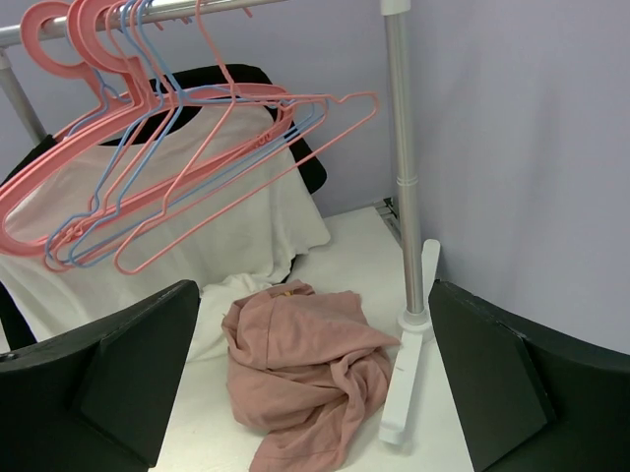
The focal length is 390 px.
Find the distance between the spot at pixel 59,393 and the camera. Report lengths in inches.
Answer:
~2.8 inches
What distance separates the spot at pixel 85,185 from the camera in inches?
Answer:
~17.9 inches
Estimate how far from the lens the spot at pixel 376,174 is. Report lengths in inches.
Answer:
~33.2 inches
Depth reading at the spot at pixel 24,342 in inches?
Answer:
~21.7 inches
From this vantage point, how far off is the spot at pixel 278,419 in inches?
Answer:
~18.7 inches
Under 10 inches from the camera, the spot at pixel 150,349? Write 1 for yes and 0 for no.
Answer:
1
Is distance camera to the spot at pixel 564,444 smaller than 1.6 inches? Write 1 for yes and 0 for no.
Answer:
0
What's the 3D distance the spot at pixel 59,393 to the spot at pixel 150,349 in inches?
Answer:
~1.5 inches
